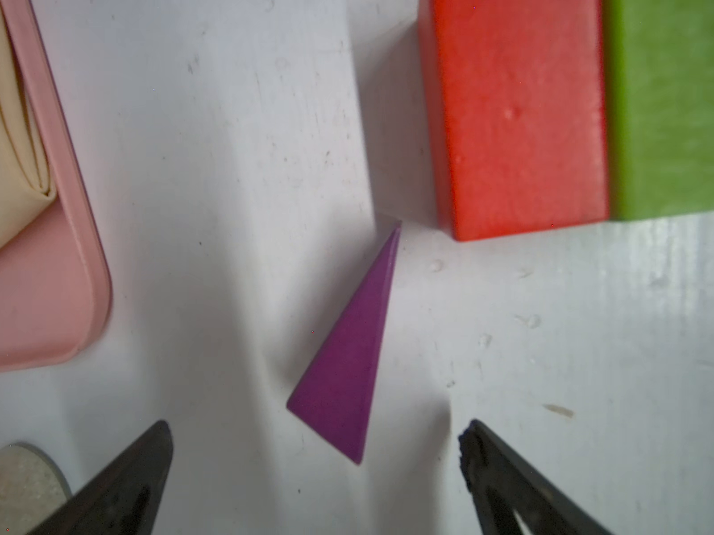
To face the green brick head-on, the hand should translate 6.4 centimeters to the right and 7.7 centimeters up.
